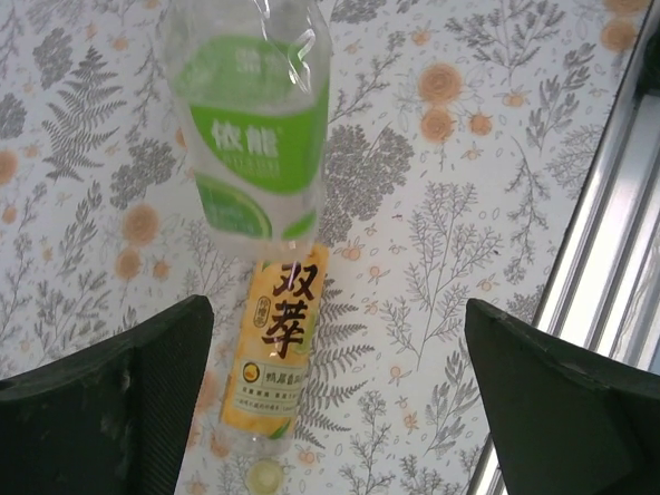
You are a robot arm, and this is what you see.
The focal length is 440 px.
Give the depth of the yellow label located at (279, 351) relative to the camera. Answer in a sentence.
The camera is 339 mm from the yellow label located at (279, 351).
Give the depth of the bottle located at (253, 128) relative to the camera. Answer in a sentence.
The camera is 161 mm from the bottle located at (253, 128).
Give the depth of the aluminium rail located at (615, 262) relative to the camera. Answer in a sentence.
The camera is 357 mm from the aluminium rail located at (615, 262).
